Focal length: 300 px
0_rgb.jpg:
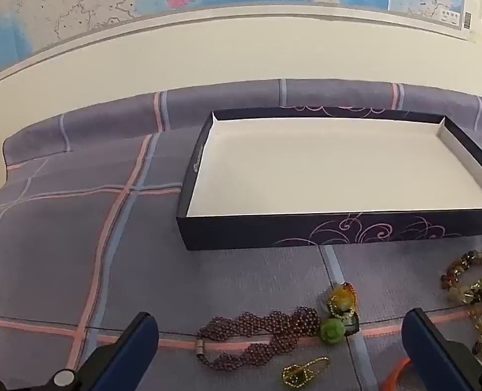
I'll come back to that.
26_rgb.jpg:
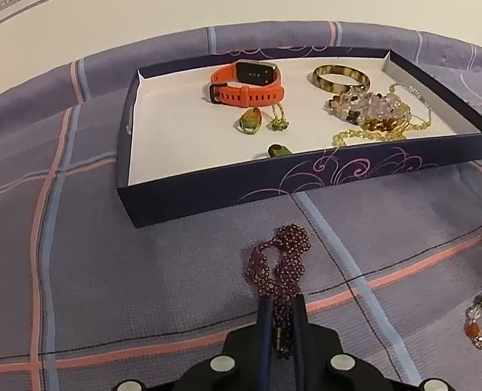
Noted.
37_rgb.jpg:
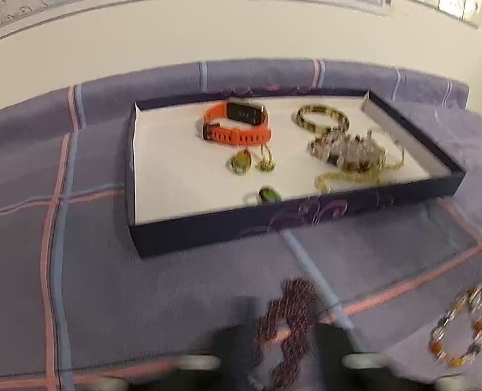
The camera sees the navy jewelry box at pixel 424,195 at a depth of 24 cm.
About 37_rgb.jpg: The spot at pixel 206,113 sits 31 cm from the camera.
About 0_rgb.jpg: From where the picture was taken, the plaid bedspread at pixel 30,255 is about 22 cm away.
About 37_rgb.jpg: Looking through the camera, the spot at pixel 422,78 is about 48 cm away.
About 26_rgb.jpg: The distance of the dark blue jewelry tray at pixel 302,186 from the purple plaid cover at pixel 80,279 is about 14 cm.
